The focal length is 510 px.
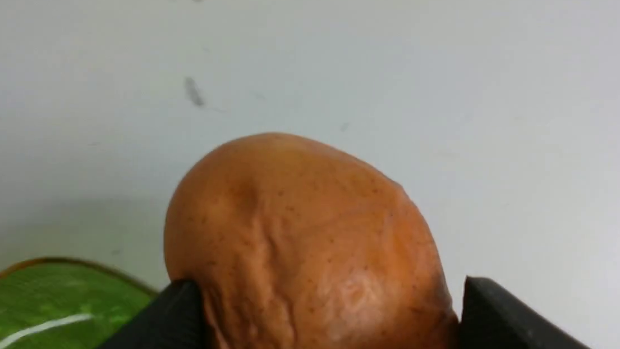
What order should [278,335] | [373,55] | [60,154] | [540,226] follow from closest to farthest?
[278,335]
[540,226]
[373,55]
[60,154]

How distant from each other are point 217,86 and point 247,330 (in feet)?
0.733

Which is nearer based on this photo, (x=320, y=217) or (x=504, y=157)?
(x=320, y=217)

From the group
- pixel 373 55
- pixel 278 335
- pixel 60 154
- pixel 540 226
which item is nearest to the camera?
pixel 278 335

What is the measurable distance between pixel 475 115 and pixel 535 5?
6.4 cm

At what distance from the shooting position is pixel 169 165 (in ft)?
0.989

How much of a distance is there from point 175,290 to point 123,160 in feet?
0.723

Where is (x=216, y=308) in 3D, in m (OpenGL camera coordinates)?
(-0.019, -0.027, -0.101)

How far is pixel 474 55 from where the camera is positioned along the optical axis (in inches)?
10.63

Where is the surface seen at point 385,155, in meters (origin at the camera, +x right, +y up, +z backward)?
(0.041, 0.010, -0.276)

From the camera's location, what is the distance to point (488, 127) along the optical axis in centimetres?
26.6

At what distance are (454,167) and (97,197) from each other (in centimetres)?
21.0

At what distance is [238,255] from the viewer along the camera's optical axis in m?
0.097

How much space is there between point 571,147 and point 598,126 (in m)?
0.017

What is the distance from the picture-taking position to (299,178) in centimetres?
10.1

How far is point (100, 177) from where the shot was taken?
311 mm

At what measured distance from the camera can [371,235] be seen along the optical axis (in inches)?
3.92

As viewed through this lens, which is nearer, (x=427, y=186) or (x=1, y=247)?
(x=427, y=186)

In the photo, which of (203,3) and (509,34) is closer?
(509,34)

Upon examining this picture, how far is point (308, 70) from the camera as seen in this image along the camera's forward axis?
0.288 metres

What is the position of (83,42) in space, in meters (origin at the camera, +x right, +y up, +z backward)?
(-0.140, 0.081, -0.318)

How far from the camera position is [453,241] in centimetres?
26.5

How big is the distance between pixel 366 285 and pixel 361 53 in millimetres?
208
